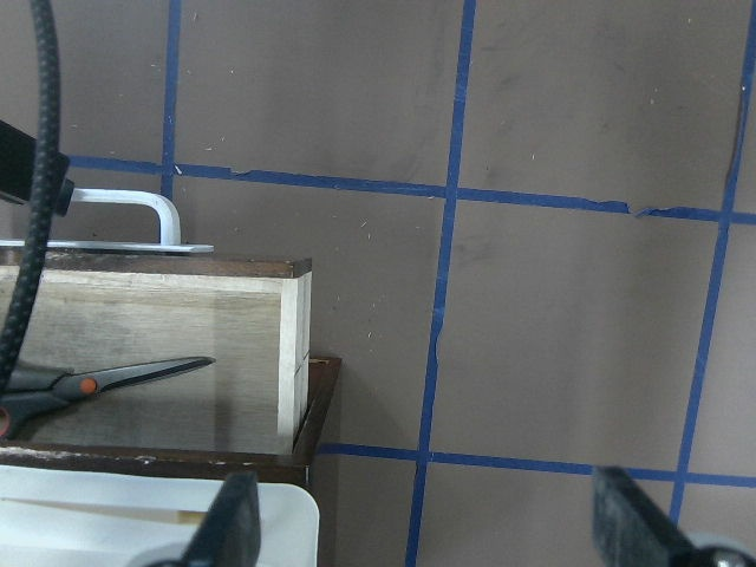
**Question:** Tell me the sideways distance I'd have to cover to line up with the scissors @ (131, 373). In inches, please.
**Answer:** Left 7 in

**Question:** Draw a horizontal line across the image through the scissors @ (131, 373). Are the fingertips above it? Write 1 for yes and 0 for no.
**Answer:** 0

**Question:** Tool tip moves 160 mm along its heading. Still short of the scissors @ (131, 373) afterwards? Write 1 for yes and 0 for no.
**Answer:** 1

